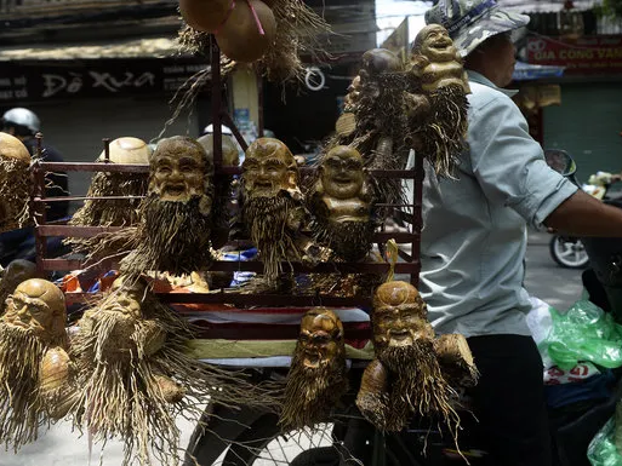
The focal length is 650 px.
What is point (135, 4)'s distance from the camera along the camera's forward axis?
33.3ft

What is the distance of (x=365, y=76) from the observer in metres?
1.73

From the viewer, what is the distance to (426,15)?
2160mm

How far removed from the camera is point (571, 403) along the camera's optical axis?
7.09 ft

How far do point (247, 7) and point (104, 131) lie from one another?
968 cm

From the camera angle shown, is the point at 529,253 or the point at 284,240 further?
the point at 529,253

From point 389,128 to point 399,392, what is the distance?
0.70 metres

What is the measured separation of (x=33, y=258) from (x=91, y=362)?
3159 millimetres

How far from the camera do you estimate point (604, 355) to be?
2146mm

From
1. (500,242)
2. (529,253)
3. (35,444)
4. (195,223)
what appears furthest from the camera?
(529,253)

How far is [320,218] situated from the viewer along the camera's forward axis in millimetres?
1515

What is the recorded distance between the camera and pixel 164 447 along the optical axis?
157cm

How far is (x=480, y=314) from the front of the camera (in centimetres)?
181

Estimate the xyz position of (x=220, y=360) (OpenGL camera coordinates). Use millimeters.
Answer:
(-232, -325, -1659)

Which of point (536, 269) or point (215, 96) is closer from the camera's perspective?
point (215, 96)

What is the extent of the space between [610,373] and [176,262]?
5.15 ft

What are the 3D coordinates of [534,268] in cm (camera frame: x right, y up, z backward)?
(293, -46, -843)

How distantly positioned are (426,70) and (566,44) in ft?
40.5

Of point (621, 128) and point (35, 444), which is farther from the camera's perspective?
point (621, 128)

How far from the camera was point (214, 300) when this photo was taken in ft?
5.54

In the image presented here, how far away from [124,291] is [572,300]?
5.64 meters

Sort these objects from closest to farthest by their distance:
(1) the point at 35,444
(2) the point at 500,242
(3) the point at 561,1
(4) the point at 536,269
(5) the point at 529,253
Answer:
(2) the point at 500,242 < (1) the point at 35,444 < (4) the point at 536,269 < (5) the point at 529,253 < (3) the point at 561,1

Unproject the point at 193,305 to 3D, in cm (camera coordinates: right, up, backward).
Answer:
(-33, -21, -185)
